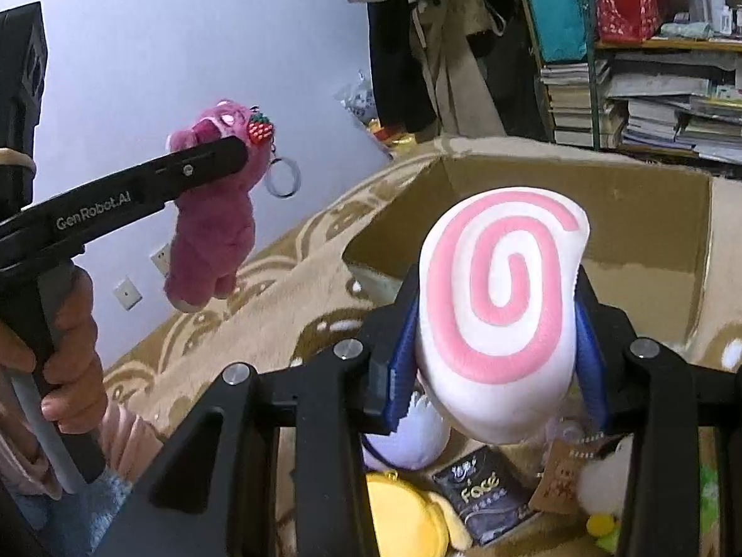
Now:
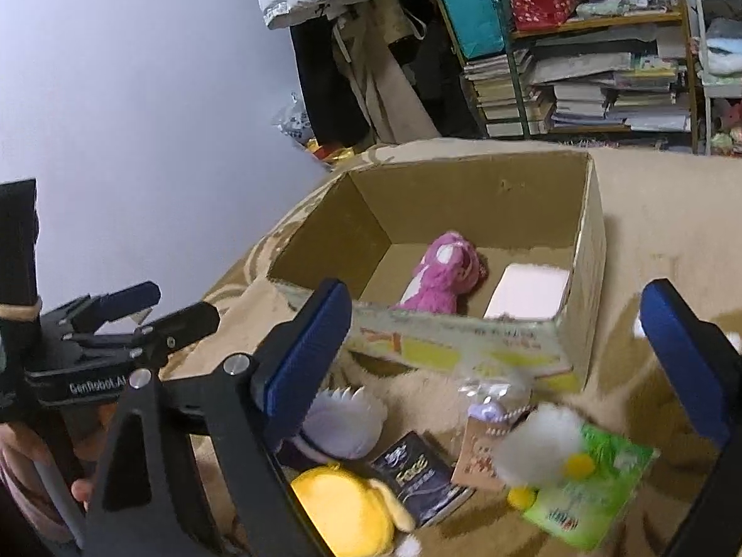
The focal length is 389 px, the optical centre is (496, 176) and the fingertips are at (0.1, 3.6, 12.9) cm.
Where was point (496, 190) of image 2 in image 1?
[605, 199]
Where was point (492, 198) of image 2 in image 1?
[600, 207]
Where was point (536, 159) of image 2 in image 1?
[656, 173]
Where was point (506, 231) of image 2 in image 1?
[601, 243]
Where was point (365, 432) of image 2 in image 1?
[431, 442]
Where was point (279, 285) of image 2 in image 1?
[355, 267]
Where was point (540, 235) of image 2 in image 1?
[637, 252]
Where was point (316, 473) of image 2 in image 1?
[371, 480]
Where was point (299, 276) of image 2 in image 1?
[378, 260]
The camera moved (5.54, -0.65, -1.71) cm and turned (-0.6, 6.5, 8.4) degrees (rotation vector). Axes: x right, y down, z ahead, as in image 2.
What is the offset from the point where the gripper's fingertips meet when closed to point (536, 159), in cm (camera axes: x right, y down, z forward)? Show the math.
In image 1: (656, 173)
Lens distortion: too large to triangulate
Depth by eye ≈ 29.9 cm
Right of the camera = (x − centre x) × depth / focal length = (536 − 496) × 29.9 / 389 = 3.1 cm
Down from the camera = (y − centre y) × depth / focal length = (159 − 176) × 29.9 / 389 = -1.3 cm
Offset = (right, down, depth) − fingertips = (3.1, -1.3, 29.9) − (0.1, 3.6, 12.9) = (3.0, -4.9, 17.0) cm
Between the fingers? no
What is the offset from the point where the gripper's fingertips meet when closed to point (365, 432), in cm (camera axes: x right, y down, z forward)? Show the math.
In image 1: (431, 442)
Lens distortion: too large to triangulate
Depth by eye ≈ 21.9 cm
Right of the camera ≈ -9.2 cm
Down from the camera ≈ 18.1 cm
Offset = (right, down, depth) − fingertips = (-9.2, 18.1, 21.9) − (0.1, 3.6, 12.9) = (-9.3, 14.5, 9.0) cm
Between the fingers? no
